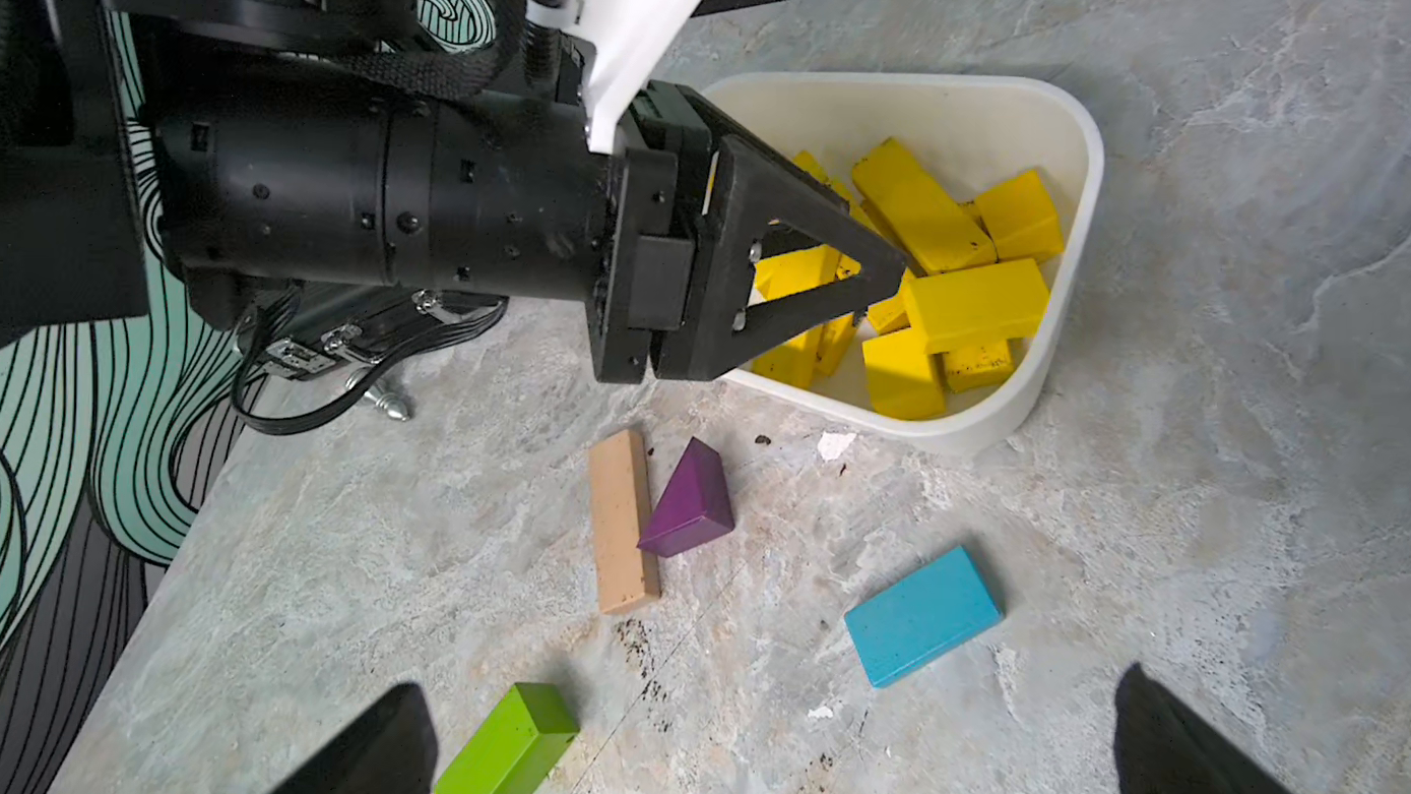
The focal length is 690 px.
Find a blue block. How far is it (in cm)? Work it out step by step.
Pixel: (938, 606)
Opposite edges: (859, 654), (982, 582)
Apparent size = √((982 - 859)² + (654 - 582)²) = 143 px
Real size ≈ 5.8 cm
Distance = focal length · real size / apparent size = 690 · 5.8 / 143 = 28.0 cm
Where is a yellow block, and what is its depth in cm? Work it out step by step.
Pixel: (978, 305)
Opposite edges: (970, 269), (982, 343)
Apparent size = √((982 - 970)² + (343 - 269)²) = 75 px
Real size ≈ 3.2 cm
Distance = focal length · real size / apparent size = 690 · 3.2 / 75 = 29.4 cm
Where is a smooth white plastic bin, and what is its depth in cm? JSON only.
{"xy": [985, 127], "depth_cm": 33.6}
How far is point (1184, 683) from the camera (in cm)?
24.8
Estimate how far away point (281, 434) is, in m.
0.548
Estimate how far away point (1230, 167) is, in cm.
31.9
